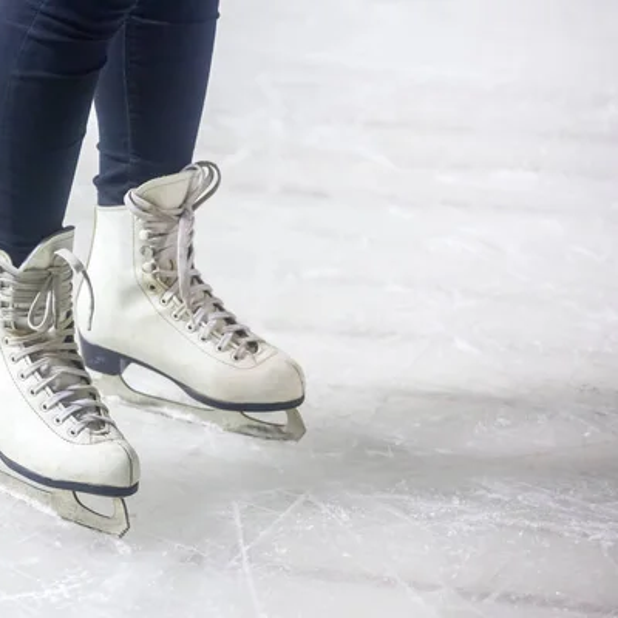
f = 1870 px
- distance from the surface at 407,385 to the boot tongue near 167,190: 47 cm.
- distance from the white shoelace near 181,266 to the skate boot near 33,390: 25 cm.
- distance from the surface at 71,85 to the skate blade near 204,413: 50 cm.
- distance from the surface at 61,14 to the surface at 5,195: 22 cm.
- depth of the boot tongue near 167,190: 217 cm.
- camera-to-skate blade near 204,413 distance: 228 cm.
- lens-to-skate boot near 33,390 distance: 207 cm.
